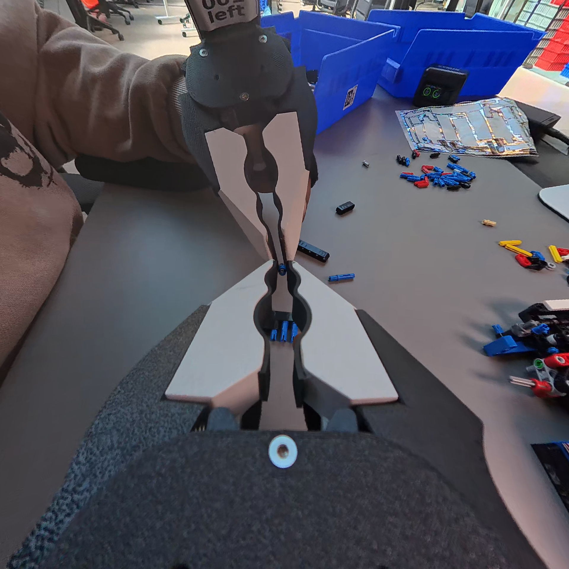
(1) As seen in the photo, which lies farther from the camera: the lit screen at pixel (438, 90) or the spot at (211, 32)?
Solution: The lit screen at pixel (438, 90)
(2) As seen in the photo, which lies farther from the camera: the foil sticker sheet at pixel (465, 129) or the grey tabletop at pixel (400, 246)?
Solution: The foil sticker sheet
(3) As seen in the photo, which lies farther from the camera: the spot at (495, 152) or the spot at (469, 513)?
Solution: The spot at (495, 152)
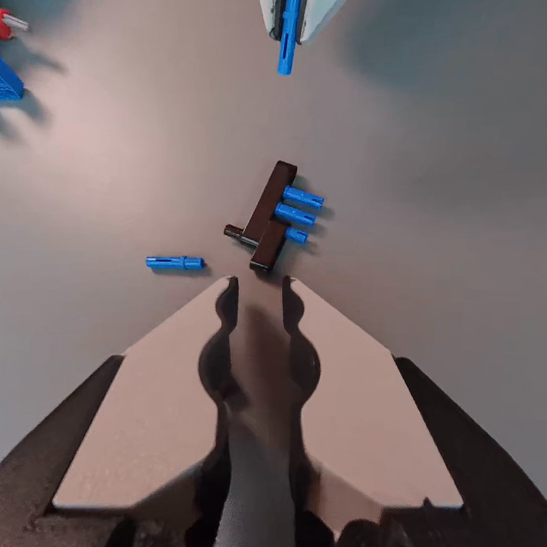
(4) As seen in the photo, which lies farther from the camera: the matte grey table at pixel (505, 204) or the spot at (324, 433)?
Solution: The matte grey table at pixel (505, 204)
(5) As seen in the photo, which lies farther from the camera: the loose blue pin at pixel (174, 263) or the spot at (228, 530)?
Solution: The loose blue pin at pixel (174, 263)
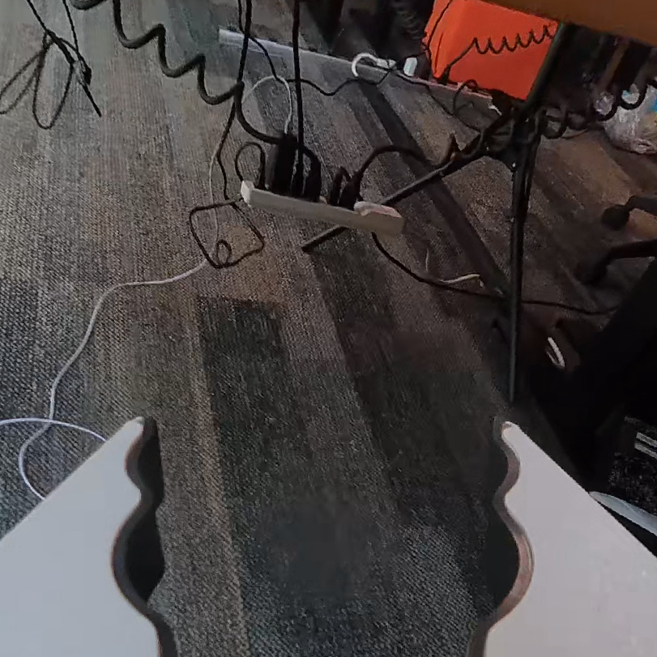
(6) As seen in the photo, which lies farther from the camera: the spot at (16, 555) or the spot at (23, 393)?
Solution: The spot at (23, 393)
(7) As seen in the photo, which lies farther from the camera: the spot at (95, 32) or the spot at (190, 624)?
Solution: The spot at (95, 32)
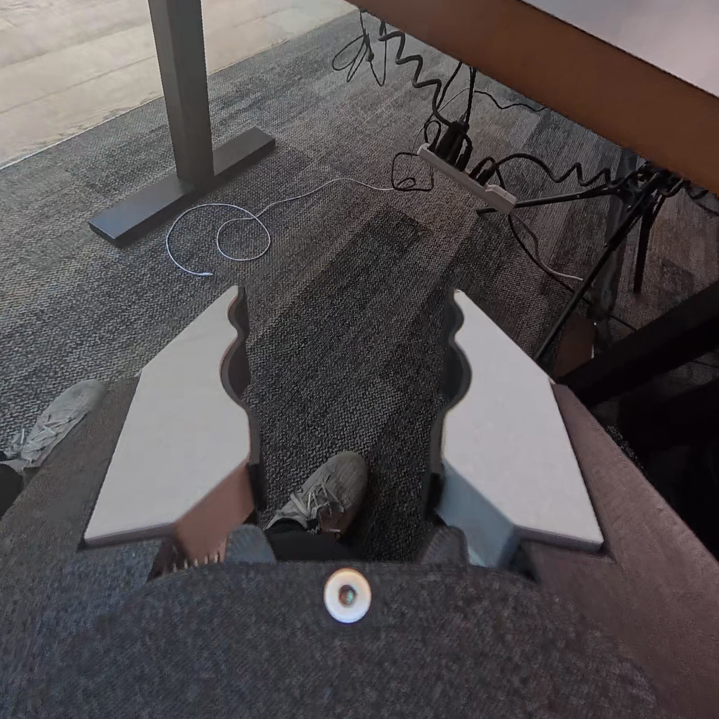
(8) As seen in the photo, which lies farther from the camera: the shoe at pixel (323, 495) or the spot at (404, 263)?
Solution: The spot at (404, 263)
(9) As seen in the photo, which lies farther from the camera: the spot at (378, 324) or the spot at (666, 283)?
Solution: The spot at (666, 283)
